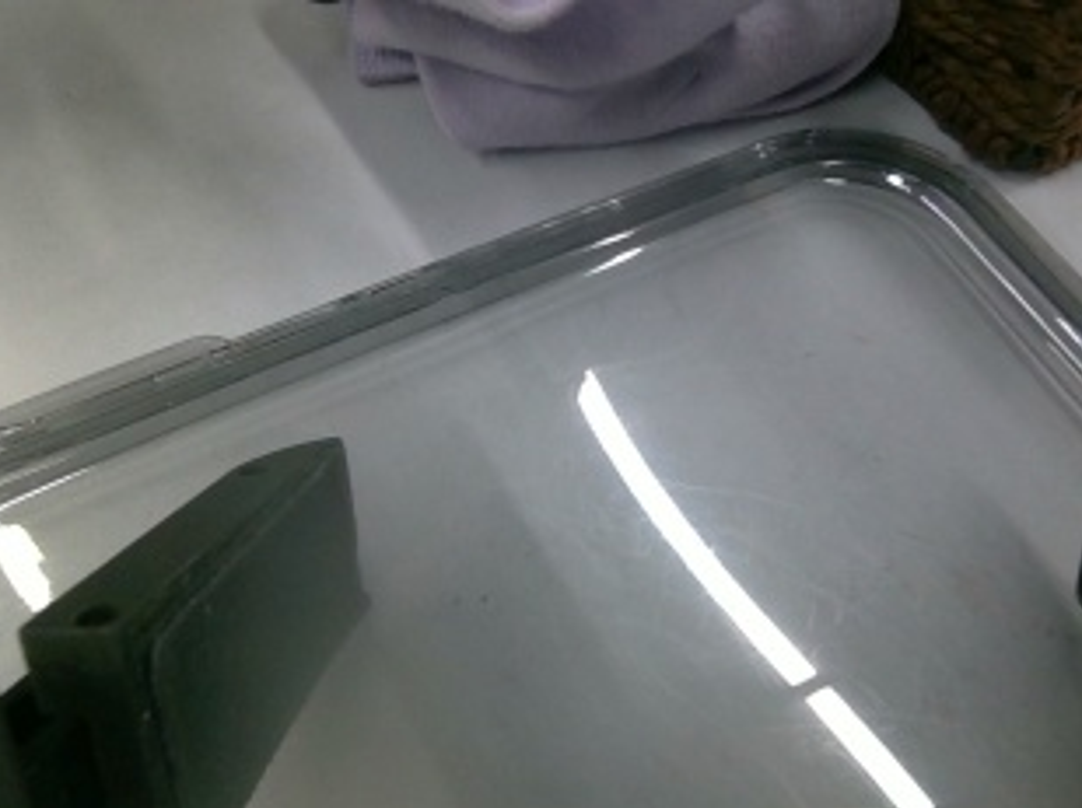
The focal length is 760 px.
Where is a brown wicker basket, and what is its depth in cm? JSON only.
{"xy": [1045, 78], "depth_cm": 11.9}
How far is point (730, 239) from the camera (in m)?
0.131
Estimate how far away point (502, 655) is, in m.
0.099
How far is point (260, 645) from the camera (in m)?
0.065
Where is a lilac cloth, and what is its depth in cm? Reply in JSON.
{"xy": [541, 71], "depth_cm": 12.8}
